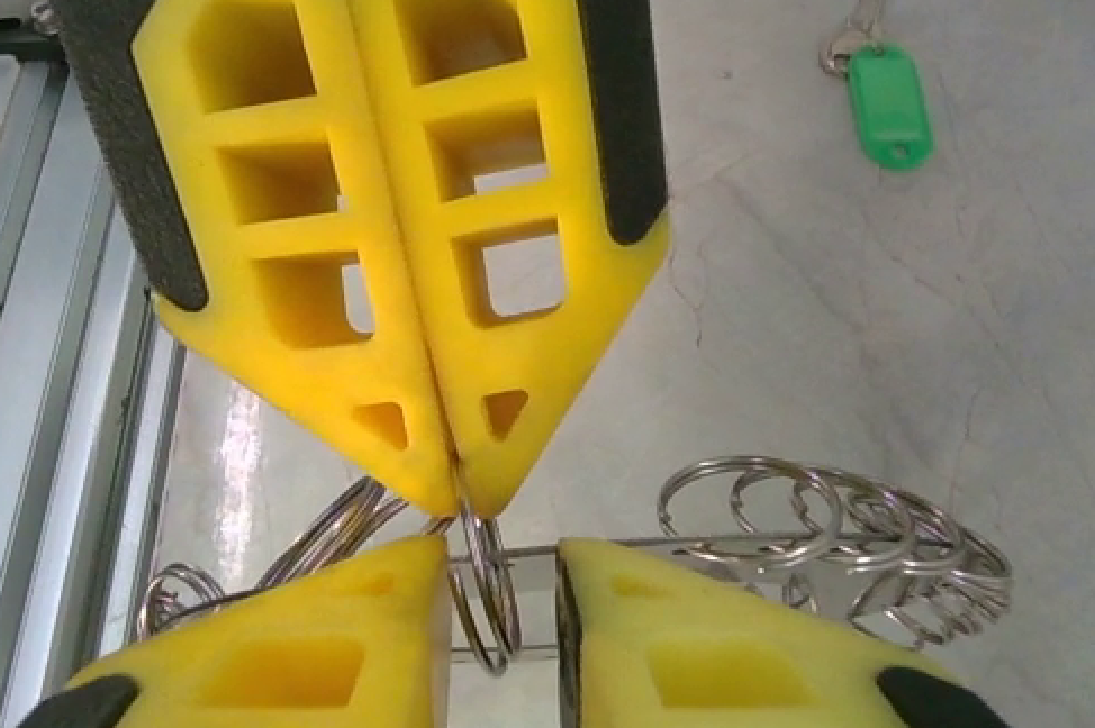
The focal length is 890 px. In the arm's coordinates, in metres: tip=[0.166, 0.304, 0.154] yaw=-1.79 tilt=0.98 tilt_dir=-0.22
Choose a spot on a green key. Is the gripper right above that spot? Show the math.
Green key: pixel (884, 104)
Going straight down, the gripper lands at: (510, 683)
Error right in the picture ~ 0.126 m
Error up in the picture ~ 0.169 m
Picture right, in the arm's axes = (cos(yaw), sin(yaw)) = (cos(-1.79), sin(-1.79)) = (-0.217, -0.976)
Picture up, in the arm's axes = (-sin(yaw), cos(yaw)) = (0.976, -0.217)
Move = error right * picture right + error up * picture up = 0.126 * (-0.217, -0.976) + 0.169 * (0.976, -0.217) = (0.138, -0.160) m
Goal = tip + move = (0.166, 0.304) + (0.138, -0.160) = (0.304, 0.144) m
Distance to move = sqrt(0.138**2 + (-0.160)**2) = 0.211 m
Lined up (within 0.02 m)? 0.211 >= 0.02, so no
